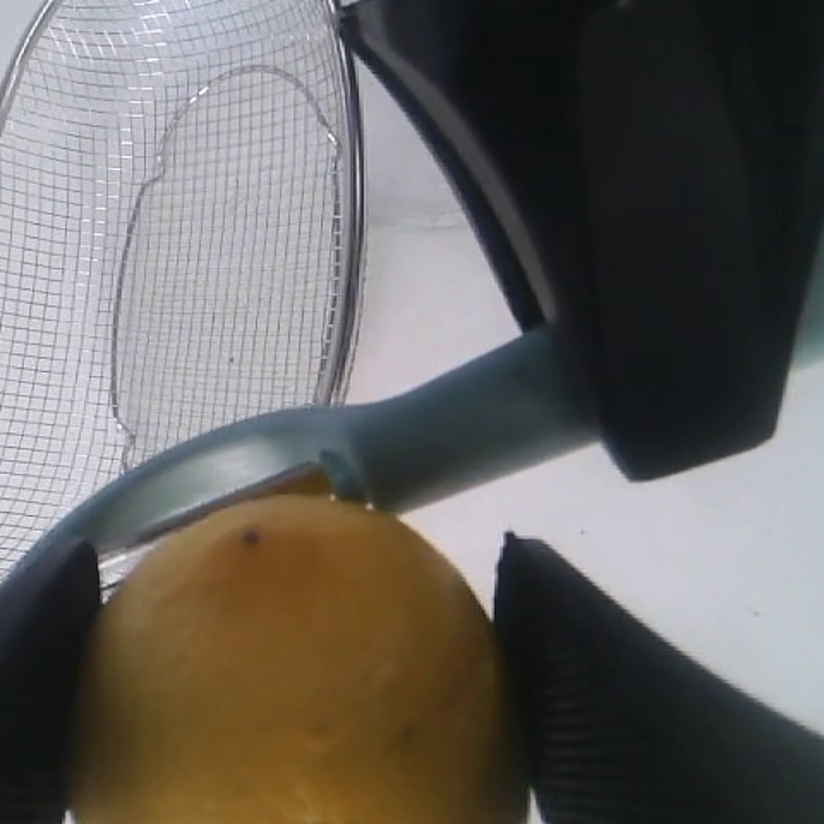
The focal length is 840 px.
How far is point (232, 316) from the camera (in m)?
0.374
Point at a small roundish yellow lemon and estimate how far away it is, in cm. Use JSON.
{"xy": [292, 668], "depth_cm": 8.7}
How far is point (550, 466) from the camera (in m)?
0.289
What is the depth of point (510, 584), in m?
0.111
